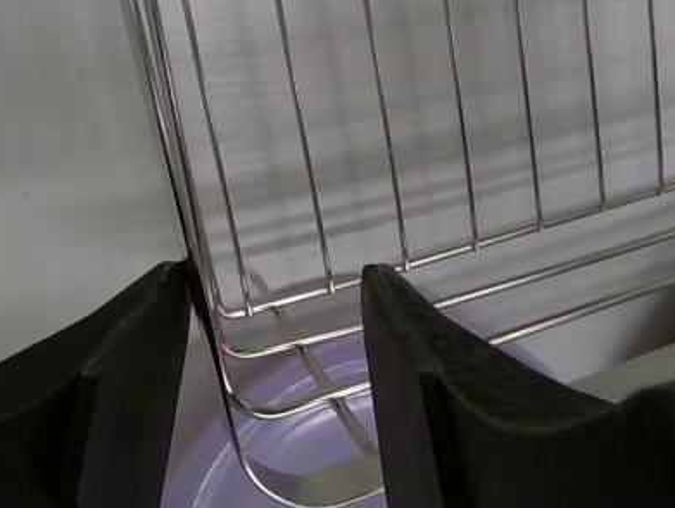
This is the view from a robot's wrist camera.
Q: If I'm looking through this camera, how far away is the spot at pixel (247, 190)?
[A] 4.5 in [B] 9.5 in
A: B
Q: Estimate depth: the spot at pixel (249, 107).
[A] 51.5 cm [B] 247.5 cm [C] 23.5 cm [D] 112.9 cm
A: C
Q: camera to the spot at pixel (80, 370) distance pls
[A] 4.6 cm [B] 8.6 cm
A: B
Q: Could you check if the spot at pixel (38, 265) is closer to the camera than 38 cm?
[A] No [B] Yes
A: B
